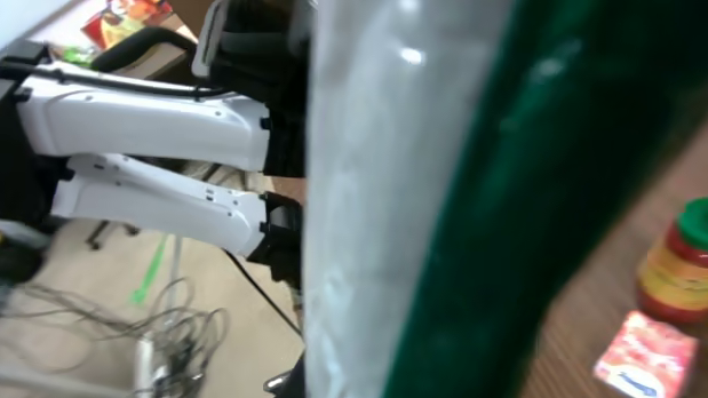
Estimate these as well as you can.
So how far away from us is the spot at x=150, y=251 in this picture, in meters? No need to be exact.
approximately 2.04 meters
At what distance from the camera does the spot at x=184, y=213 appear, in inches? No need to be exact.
approximately 15 inches
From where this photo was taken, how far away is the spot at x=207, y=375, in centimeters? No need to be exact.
approximately 144 centimeters
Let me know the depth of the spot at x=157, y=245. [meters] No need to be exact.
approximately 2.05 meters
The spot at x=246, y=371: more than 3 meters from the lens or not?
no
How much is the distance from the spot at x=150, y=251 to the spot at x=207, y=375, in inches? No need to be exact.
approximately 36 inches
